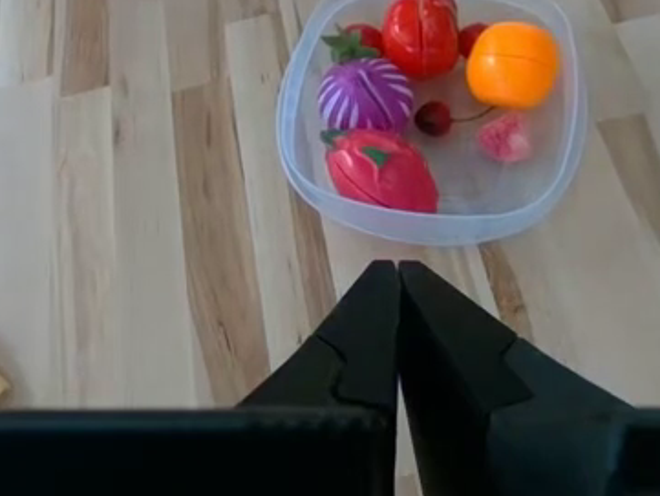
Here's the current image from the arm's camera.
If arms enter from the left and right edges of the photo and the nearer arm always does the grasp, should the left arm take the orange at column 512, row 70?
no

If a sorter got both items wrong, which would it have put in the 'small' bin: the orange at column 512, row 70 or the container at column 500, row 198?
the container

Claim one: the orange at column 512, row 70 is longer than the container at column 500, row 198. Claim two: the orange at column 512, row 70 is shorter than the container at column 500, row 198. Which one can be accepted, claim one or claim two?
claim two

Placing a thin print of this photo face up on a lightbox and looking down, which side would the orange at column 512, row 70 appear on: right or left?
right

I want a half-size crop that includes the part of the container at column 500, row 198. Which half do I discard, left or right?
left

